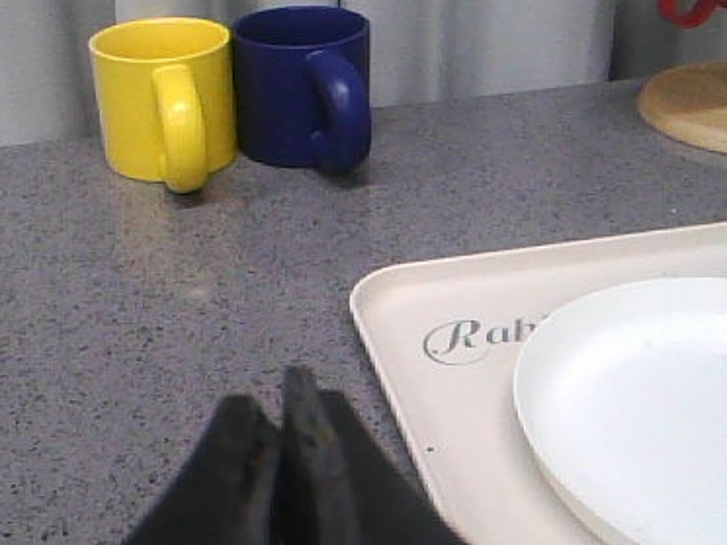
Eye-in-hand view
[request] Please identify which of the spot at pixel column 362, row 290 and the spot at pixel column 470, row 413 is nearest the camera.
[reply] the spot at pixel column 470, row 413
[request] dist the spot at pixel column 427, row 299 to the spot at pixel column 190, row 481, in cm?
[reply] approx. 38.0 centimeters
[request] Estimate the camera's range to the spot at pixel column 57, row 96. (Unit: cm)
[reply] approx. 64.6 centimeters
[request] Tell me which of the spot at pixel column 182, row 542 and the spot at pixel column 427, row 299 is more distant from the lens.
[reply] the spot at pixel column 427, row 299
